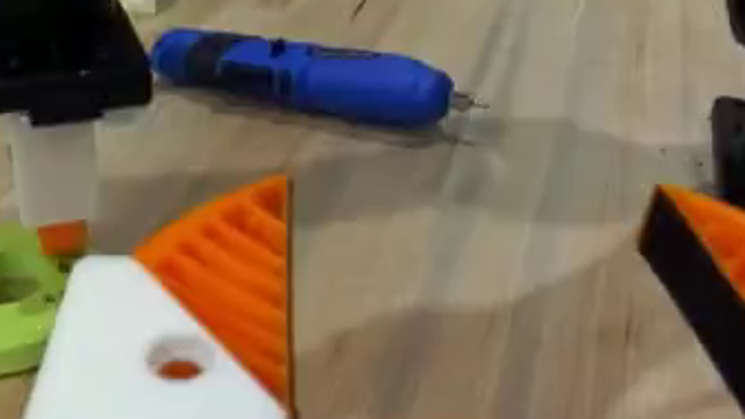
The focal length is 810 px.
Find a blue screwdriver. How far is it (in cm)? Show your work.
Location: (304, 74)
Edge pixels: (308, 114), (318, 44)
Apparent span = √((318 − 308)² + (114 − 44)²) = 71 px
Physical span ≈ 4.7 cm
Depth = focal length × physical span ÷ apparent span = 810 × 4.7 ÷ 71 = 53.6 cm
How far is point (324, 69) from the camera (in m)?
0.519
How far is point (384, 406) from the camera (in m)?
0.346
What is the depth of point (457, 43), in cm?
64.3
